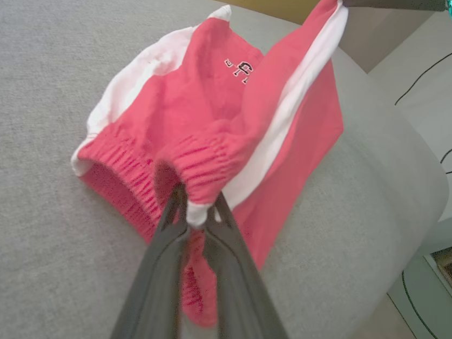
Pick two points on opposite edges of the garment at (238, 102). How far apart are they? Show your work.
Real size ≈ 18.6 cm
Edges: (147, 48), (324, 153)
Apparent size = √((324 - 147)² + (153 - 48)²) = 206 px
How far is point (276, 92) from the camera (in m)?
0.142
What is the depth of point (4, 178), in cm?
13.8
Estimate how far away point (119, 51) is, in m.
0.233
